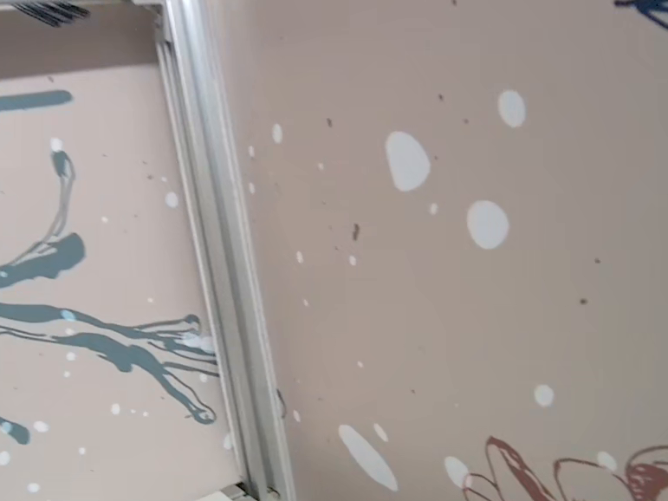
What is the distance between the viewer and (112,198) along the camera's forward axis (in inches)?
22.64

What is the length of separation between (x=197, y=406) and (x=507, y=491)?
0.368m

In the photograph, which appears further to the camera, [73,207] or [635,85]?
[73,207]

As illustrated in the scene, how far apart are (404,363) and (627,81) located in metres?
0.211

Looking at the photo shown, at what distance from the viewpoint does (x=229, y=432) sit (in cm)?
66.6

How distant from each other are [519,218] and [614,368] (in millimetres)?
89

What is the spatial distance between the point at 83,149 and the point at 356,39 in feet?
0.936

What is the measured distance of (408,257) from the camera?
42.9 cm

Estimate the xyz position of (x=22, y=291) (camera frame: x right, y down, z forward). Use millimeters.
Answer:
(-302, 34, 520)

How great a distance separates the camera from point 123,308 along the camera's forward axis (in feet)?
1.909

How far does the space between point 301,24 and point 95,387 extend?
368 mm

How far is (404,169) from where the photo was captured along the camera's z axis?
42.1 cm

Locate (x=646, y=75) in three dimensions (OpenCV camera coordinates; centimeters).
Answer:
(12.5, -6.3, 29.9)

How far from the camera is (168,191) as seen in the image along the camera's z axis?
612 millimetres

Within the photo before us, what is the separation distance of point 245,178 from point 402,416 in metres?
0.262

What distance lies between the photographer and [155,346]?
1.982 feet

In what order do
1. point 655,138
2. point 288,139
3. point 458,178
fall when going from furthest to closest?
point 288,139, point 458,178, point 655,138

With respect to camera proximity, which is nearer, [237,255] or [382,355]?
[382,355]

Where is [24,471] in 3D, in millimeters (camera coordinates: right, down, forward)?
(-312, 206, 516)

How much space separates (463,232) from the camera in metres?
0.390

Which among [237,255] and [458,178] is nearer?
[458,178]

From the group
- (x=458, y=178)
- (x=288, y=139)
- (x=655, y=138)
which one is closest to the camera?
(x=655, y=138)

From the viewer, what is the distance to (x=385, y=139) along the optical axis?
0.430 metres
